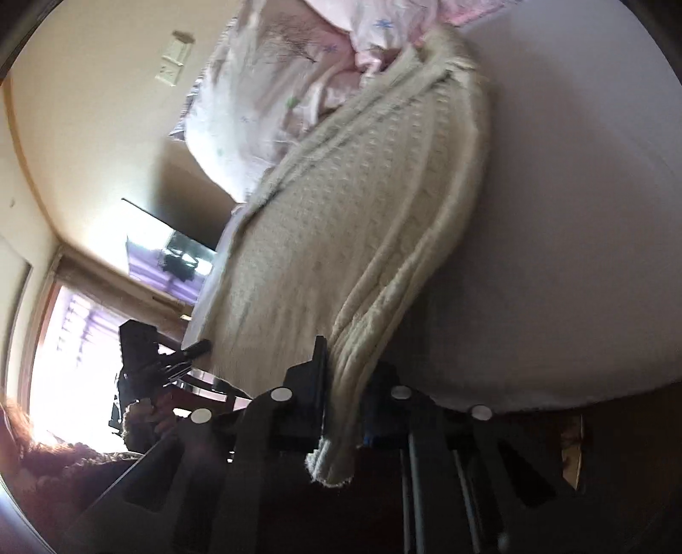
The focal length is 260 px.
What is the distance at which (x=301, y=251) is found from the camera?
0.765 feet

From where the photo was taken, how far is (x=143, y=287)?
215.9 centimetres

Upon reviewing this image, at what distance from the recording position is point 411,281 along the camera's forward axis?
0.102 m

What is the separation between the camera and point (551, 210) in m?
0.087

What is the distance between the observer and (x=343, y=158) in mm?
261

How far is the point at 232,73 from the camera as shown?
1.229ft

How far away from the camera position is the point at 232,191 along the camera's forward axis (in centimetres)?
65.2

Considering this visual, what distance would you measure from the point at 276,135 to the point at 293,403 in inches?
20.80

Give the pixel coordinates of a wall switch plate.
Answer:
(175, 56)

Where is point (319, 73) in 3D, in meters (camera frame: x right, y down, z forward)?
(-0.038, -0.366, 0.367)

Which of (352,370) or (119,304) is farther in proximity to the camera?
(119,304)

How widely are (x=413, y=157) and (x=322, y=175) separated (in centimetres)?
14.9

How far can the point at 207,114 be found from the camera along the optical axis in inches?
18.52

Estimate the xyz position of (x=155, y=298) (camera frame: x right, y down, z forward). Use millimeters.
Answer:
(-1943, 234, 2258)

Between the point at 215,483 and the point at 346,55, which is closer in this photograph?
the point at 215,483

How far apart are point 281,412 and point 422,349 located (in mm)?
72

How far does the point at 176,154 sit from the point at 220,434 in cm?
102.5

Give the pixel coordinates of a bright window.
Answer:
(72,341)

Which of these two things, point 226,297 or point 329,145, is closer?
point 329,145
